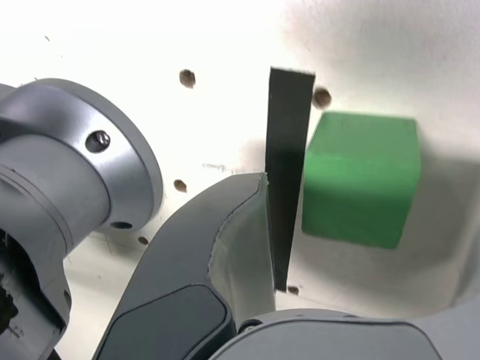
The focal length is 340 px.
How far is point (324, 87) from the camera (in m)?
0.14
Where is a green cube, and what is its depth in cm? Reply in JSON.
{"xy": [363, 177], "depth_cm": 11.6}
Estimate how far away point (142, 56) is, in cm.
16.0
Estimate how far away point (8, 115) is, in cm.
17.6
